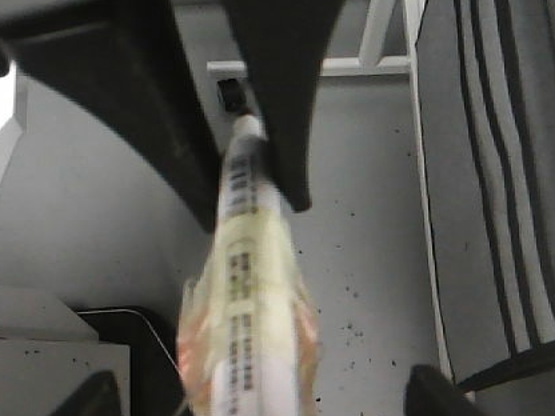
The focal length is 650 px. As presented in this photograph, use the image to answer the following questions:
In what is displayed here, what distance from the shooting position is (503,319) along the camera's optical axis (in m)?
0.48

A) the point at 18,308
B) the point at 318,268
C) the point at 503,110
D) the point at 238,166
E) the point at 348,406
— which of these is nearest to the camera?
the point at 238,166

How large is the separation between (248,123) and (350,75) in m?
1.12

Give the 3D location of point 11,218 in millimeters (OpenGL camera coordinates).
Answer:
(-475, -18, -1162)

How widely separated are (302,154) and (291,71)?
23 mm

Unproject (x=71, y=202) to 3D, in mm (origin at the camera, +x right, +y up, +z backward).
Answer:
(-372, 11, -1175)

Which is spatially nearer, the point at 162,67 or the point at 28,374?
the point at 162,67

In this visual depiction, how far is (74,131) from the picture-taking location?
1231 mm

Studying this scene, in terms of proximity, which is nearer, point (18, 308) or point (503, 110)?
point (503, 110)

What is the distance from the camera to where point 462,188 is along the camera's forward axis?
565 mm

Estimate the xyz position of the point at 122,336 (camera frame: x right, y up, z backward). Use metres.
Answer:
(-0.230, -0.191, -0.957)

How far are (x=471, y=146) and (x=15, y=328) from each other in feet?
1.71

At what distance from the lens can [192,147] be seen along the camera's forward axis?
137 millimetres

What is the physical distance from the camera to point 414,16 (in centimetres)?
77.8

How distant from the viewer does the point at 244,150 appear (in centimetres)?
15.4

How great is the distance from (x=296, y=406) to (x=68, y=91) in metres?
0.07

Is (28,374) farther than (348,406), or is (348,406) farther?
(348,406)

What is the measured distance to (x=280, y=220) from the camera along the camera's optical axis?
0.14 meters

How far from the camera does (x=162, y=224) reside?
115.6cm

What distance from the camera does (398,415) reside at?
1026 mm

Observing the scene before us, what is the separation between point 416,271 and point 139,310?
1.533ft

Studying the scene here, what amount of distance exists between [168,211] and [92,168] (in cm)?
16.9

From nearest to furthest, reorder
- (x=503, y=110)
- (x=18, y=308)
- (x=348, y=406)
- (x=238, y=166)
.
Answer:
(x=238, y=166) → (x=503, y=110) → (x=18, y=308) → (x=348, y=406)
